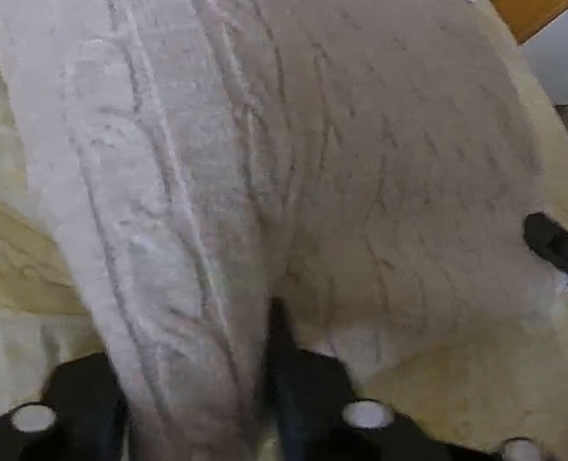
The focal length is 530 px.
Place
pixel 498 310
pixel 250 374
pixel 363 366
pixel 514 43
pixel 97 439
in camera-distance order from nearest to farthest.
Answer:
pixel 97 439 < pixel 250 374 < pixel 363 366 < pixel 498 310 < pixel 514 43

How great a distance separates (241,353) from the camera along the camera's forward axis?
0.10 m

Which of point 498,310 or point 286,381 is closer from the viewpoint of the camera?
point 286,381

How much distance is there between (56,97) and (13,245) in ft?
0.13

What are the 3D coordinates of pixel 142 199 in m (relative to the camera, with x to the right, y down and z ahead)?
(-0.025, -0.005, 0.091)

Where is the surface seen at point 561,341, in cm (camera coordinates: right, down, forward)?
(17.2, 6.9, 28.7)

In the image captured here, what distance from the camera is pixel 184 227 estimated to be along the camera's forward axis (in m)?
0.09

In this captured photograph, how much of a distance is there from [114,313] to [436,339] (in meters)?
0.15

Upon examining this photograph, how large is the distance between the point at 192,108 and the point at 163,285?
33 mm

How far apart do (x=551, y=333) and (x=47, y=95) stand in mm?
292

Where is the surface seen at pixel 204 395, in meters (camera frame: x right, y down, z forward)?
(-0.014, 0.030, 0.091)

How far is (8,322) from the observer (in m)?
0.10

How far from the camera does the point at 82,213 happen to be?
92mm

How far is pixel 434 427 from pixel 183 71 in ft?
0.51

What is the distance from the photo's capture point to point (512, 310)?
24.7cm

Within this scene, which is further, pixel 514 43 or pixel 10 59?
pixel 514 43

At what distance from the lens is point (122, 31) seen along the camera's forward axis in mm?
94

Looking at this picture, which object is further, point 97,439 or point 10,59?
point 10,59

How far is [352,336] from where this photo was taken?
0.537 ft

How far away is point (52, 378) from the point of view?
8.5cm

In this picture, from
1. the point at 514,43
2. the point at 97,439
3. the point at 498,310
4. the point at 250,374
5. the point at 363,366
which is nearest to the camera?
the point at 97,439

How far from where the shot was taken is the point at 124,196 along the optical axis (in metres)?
0.09

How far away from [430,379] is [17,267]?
151mm
